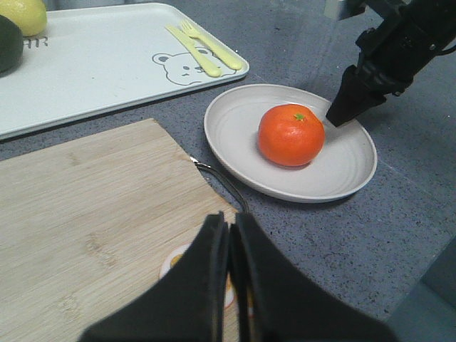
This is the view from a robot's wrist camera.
[request] will need to grip the glossy orange at (290, 130), how wide is it
Answer in m.
[reply] 0.07m.
[request] I want to know how far the white tray at (100, 60) is from the plate at (344, 167). Answer in m.
[reply] 0.35m.
[request] Please tell me the depth of the white tray at (100, 60) as seen from the camera. Answer in m.
[reply] 0.48m.
[request] what depth is the plate at (344, 167) at
Answer in m.
[reply] 0.40m.
